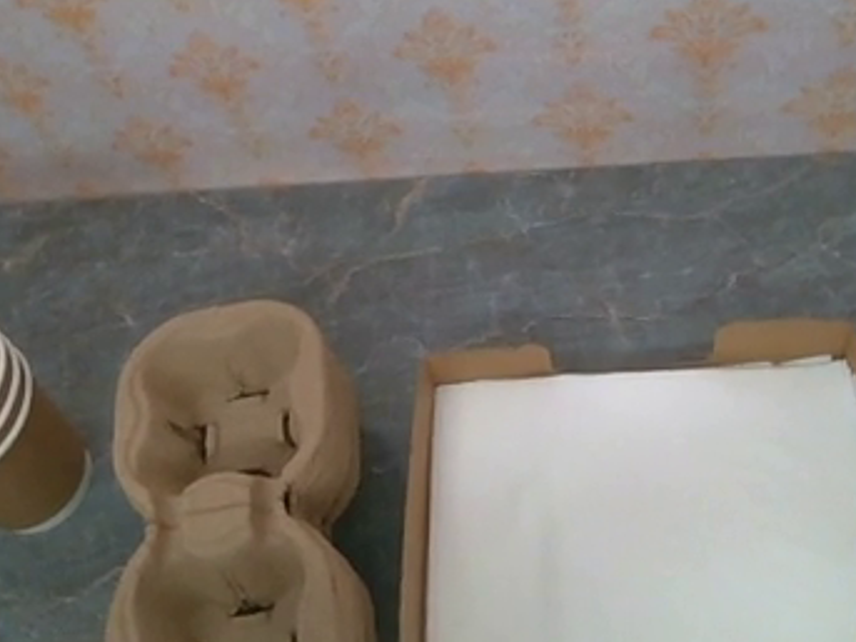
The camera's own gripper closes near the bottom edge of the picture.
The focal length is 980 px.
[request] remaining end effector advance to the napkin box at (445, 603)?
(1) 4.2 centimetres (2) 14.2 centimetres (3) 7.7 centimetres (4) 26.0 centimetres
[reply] 4
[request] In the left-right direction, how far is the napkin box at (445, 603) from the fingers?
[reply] right: 1.1 centimetres
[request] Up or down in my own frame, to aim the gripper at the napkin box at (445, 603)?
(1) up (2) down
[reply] 2
